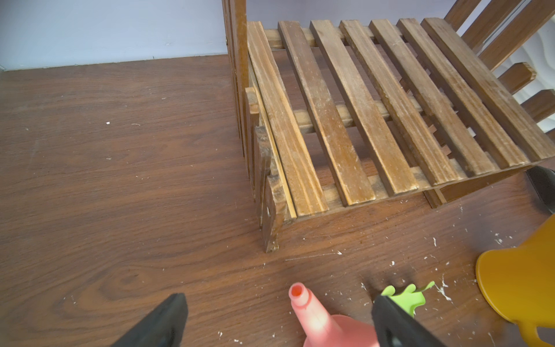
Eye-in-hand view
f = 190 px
> Tell me the distance from the viewpoint to the surface at column 485, row 290. Use a full sentence.
The surface at column 485, row 290 lies at roughly 28.5 centimetres from the camera.
> How far from the camera would you say the surface at column 321, row 280 is? Use a full sentence.
The depth of the surface at column 321, row 280 is 26.9 centimetres.
> Please report the distance between the lens and the surface at column 401, row 314. Use a full sentence.
The surface at column 401, row 314 appears at a camera distance of 7.5 centimetres.
> distance camera the surface at column 419, row 231
Use a full sentence.
The camera's distance to the surface at column 419, row 231 comes out to 32.1 centimetres.
> Let me check the distance from the surface at column 419, row 231 to the surface at column 401, row 314. Use a full sentence.
The straight-line distance between the surface at column 419, row 231 and the surface at column 401, row 314 is 31.0 centimetres.
> Does the surface at column 306, row 177 or the surface at column 176, row 281 sit farther from the camera? Use a full sentence.
Measured from the camera, the farther of the surface at column 306, row 177 and the surface at column 176, row 281 is the surface at column 176, row 281.
